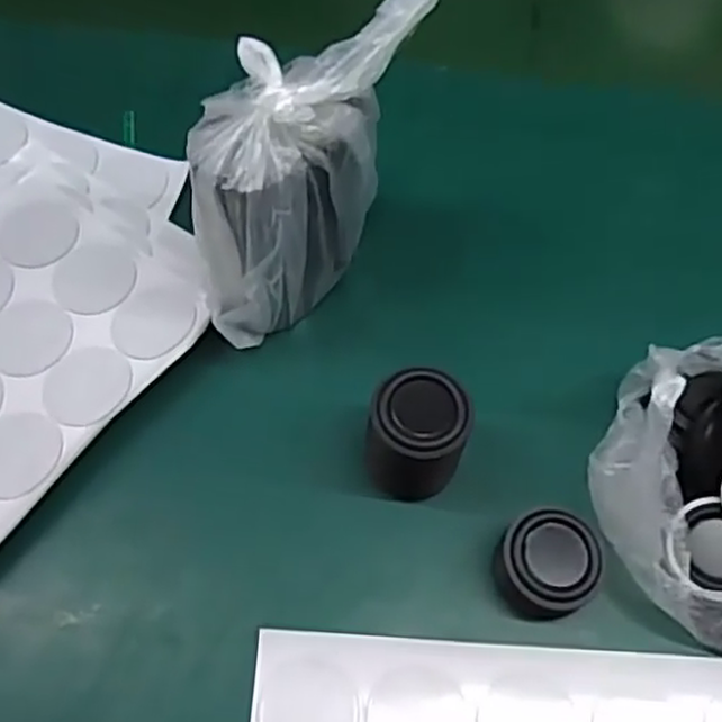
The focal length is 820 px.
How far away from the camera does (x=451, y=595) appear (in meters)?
0.343

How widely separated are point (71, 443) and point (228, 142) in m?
0.149

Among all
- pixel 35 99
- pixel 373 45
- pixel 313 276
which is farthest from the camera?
pixel 35 99

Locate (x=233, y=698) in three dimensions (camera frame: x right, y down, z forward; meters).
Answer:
(-0.049, 0.129, 0.321)

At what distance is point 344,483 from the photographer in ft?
1.177

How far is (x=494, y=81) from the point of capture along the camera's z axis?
463 millimetres

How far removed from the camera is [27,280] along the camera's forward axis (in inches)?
15.48

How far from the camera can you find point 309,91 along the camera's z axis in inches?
11.49

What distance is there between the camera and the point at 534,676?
32.4cm

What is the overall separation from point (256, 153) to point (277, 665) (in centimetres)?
19.6

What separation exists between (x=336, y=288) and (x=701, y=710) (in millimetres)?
234

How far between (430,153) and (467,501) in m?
0.193

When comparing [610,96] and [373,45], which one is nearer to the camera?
[373,45]

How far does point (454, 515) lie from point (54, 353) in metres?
0.195

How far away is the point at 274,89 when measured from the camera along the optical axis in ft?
0.974

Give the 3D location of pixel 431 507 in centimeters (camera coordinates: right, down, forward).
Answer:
(3.0, 6.2, 35.4)

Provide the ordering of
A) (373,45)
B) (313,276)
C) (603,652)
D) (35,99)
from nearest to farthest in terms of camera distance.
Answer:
(373,45)
(603,652)
(313,276)
(35,99)

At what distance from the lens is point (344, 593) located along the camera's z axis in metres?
0.342

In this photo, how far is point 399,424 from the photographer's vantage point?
31.6cm

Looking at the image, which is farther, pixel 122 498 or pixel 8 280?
pixel 8 280

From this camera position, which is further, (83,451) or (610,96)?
(610,96)

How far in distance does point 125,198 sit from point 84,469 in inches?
5.85

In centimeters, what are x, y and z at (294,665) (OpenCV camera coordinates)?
(-2.6, 11.8, 32.6)
